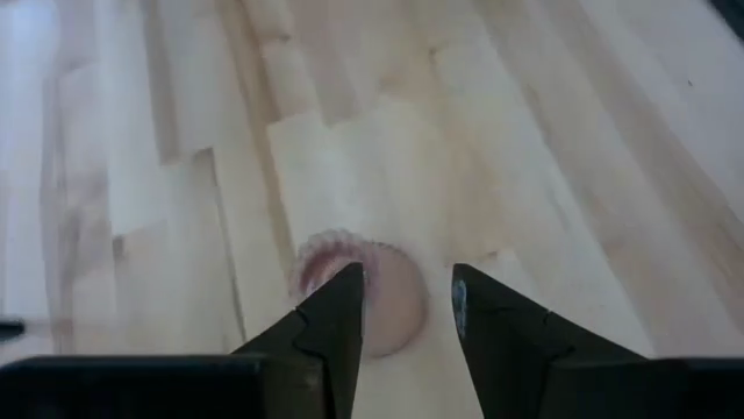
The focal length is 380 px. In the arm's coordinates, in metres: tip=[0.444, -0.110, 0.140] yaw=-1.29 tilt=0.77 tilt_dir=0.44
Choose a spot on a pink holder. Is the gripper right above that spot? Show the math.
Pink holder: at (390, 296)
Going straight down, the gripper lands at: (425, 327)
Gap right in the picture ≈ -0.021 m
Gap up in the picture ≈ 0.018 m
Picture right, in the arm's axes = (cos(yaw), sin(yaw)) = (cos(-1.29), sin(-1.29)) = (0.277, -0.961)
Picture up, in the arm's axes = (-sin(yaw), cos(yaw)) = (0.961, 0.277)
Move = gap right × picture right + gap up × picture up = -0.021 × (0.277, -0.961) + 0.018 × (0.961, 0.277) = (0.011, 0.025) m
Target = tip + move = (0.444, -0.110) + (0.011, 0.025) = (0.455, -0.085) m
Distance to move = √(0.011² + 0.025²) = 0.027 m
Lined up (within 0.02 m)? 0.027 ≥ 0.02, so no
